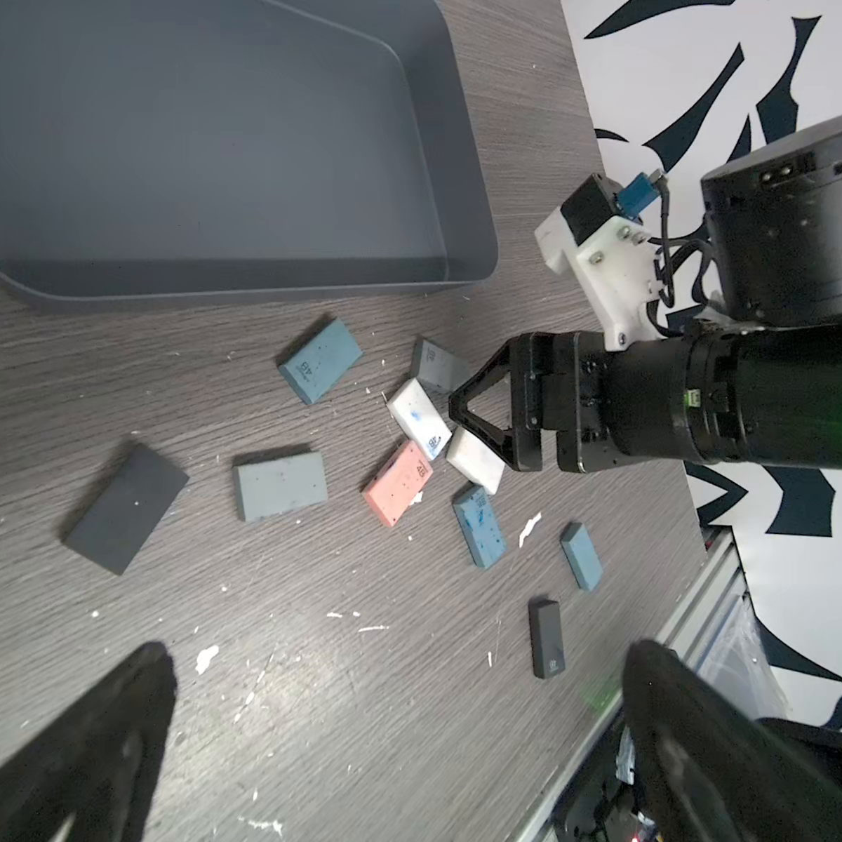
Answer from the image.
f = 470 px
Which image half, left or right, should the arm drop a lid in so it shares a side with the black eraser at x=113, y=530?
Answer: Left.
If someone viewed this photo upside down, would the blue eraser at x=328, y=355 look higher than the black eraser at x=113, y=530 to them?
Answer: No.
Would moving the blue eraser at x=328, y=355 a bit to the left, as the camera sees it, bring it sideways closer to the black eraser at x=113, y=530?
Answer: Yes.
